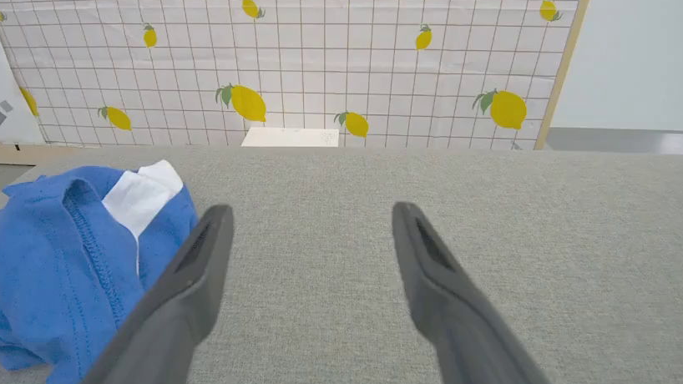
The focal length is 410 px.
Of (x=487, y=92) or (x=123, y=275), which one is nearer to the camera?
(x=123, y=275)

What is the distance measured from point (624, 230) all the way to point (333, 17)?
26.38 inches

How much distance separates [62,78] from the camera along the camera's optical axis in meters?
0.909

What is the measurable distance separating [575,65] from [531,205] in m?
0.879

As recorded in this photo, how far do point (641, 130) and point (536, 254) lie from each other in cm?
110.2

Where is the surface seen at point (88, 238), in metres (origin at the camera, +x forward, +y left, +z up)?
(0.207, 0.136, -0.025)

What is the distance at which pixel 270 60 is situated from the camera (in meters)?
0.884

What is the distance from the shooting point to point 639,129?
1.166 metres

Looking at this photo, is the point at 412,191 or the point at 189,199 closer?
the point at 189,199

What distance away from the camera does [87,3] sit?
0.812m

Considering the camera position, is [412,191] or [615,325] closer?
[615,325]

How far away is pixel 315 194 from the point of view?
376mm

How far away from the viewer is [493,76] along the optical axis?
90.0 centimetres

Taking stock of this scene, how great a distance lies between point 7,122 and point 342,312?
1.167m

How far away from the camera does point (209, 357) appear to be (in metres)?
0.235

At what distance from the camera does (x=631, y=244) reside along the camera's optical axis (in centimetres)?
32.9

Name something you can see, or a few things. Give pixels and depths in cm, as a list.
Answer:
- garment (49,270): 19.6 cm

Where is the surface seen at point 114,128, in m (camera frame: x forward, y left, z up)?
(0.986, 0.580, 0.162)
